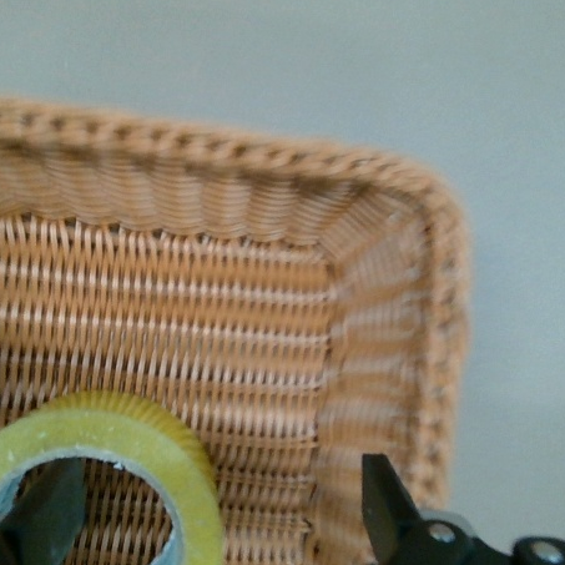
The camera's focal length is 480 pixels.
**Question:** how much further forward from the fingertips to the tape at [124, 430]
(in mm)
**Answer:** About 16 mm, forward only.

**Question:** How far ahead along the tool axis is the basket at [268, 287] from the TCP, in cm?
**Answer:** I'd say 8.1 cm.

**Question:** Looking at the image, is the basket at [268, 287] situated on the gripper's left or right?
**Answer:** Right, I think.

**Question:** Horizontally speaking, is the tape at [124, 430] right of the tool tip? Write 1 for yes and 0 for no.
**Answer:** 0

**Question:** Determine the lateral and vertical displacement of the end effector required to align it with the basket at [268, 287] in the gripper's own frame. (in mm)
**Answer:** Shift 19 mm right and 52 mm up.

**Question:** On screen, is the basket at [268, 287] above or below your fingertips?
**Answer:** The basket at [268, 287] appears above the fingertips in the shot.

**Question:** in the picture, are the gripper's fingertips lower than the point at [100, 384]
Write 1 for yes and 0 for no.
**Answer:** 1.

